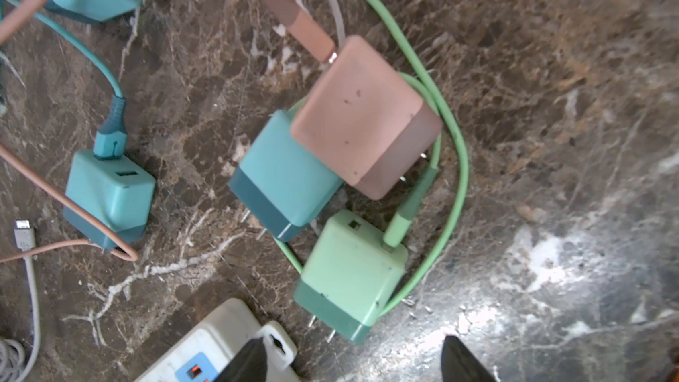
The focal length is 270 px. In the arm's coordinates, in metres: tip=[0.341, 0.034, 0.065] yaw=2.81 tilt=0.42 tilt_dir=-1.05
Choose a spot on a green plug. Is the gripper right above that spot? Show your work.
Green plug: pixel (350, 276)
Spot straight below the gripper: (370, 306)
Error right in the image ≈ -0.009 m
Error up in the image ≈ 0.013 m
Image right, in the arm's axes = (cos(yaw), sin(yaw)) = (cos(2.81), sin(2.81)) = (-0.946, 0.326)
Image up, in the arm's axes = (-sin(yaw), cos(yaw)) = (-0.326, -0.946)
Move = error right · image right + error up · image up = -0.009 · (-0.946, 0.326) + 0.013 · (-0.326, -0.946) = (0.004, -0.015) m
New position = tip + move = (0.341, 0.034) + (0.004, -0.015) = (0.345, 0.019) m
Distance to move = √(0.004² + (-0.015)²) = 0.016 m
Lined up (within 0.02 m)? 0.016 < 0.02, so yes
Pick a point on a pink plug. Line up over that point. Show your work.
Pink plug: pixel (360, 118)
Spot straight below the gripper: (370, 306)
Error right in the image ≈ -0.002 m
Error up in the image ≈ 0.076 m
Image right, in the arm's axes = (cos(yaw), sin(yaw)) = (cos(2.81), sin(2.81)) = (-0.946, 0.326)
Image up, in the arm's axes = (-sin(yaw), cos(yaw)) = (-0.326, -0.946)
Move = error right · image right + error up · image up = -0.002 · (-0.946, 0.326) + 0.076 · (-0.326, -0.946) = (-0.023, -0.073) m
New position = tip + move = (0.341, 0.034) + (-0.023, -0.073) = (0.318, -0.039) m
Distance to move = √((-0.023)² + (-0.073)²) = 0.077 m
Lined up to begin with (within 0.02 m)? 0.077 ≥ 0.02, so no
